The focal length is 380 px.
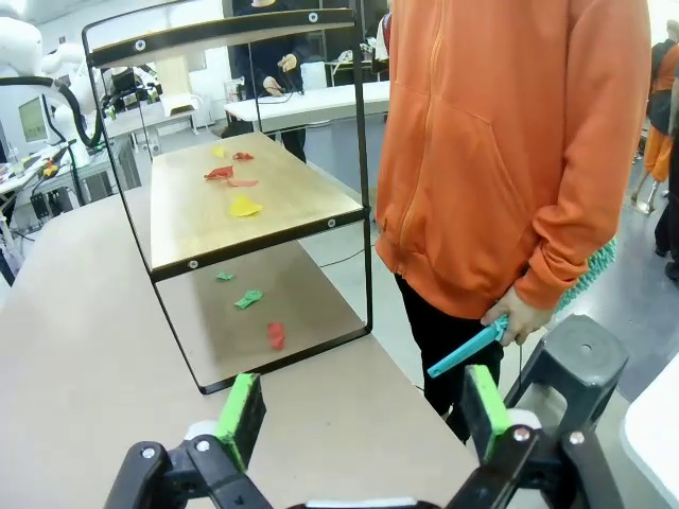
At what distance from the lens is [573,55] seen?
33.9cm

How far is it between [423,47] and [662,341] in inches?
69.02

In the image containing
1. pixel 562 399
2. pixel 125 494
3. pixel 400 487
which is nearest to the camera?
pixel 125 494

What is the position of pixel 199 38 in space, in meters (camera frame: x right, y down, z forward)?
(-0.096, -0.158, 0.223)

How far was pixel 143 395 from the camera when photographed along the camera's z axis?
14.99 inches

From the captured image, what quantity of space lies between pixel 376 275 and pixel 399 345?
20.40 inches

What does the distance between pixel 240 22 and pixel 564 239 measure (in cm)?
44.9

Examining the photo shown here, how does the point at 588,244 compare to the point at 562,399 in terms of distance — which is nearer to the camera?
the point at 588,244

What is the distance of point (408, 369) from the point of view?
4.673 ft

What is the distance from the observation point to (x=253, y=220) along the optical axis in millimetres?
354

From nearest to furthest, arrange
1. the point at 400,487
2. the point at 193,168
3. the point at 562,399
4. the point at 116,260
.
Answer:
the point at 400,487
the point at 193,168
the point at 116,260
the point at 562,399

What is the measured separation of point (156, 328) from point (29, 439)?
0.24 m

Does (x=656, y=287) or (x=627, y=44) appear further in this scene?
(x=656, y=287)

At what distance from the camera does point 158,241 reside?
336 mm

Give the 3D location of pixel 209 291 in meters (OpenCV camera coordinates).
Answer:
(-0.188, 0.039, 0.539)

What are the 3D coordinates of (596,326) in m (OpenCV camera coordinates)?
(0.786, 0.188, 0.964)

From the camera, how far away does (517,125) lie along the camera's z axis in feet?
1.41

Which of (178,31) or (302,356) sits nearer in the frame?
(178,31)

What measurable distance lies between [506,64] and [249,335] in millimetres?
463

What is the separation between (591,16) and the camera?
0.30 meters

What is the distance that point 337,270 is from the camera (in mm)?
2063

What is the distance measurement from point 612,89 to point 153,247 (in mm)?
520

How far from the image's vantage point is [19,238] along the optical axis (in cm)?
185.9
